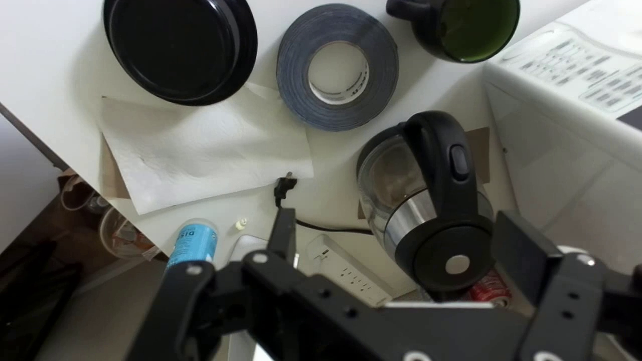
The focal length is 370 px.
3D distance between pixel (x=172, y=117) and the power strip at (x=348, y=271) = 39.0 cm
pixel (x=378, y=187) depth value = 50.8 cm
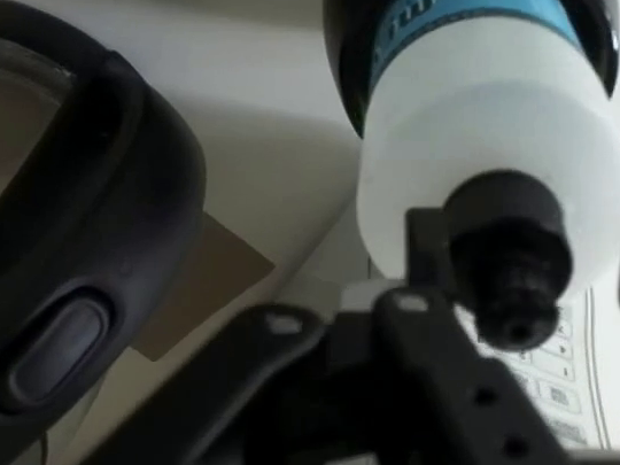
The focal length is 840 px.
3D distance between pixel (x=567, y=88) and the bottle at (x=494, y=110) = 1.8 cm
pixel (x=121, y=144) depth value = 26.3 cm
